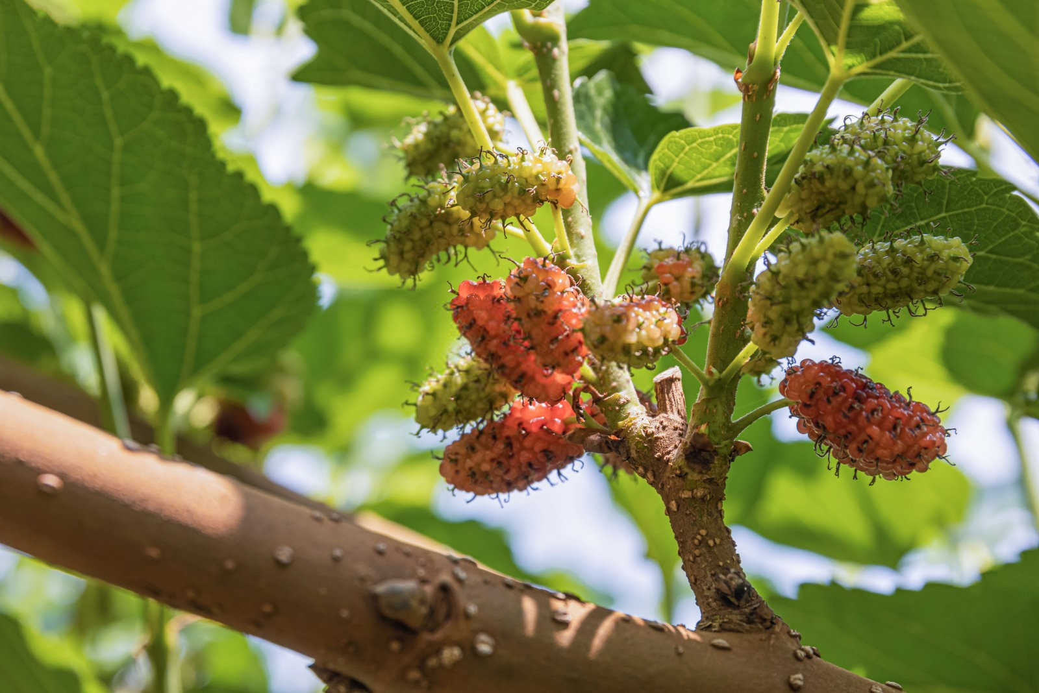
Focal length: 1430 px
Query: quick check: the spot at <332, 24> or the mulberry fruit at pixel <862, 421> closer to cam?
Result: the mulberry fruit at pixel <862, 421>
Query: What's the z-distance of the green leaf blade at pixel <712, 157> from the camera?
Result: 10.0 inches
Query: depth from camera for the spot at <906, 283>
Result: 7.9 inches
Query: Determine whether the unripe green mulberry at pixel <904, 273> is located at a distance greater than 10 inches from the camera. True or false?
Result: false
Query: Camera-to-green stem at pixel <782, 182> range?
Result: 7.8 inches
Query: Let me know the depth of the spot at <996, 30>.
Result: 6.8 inches
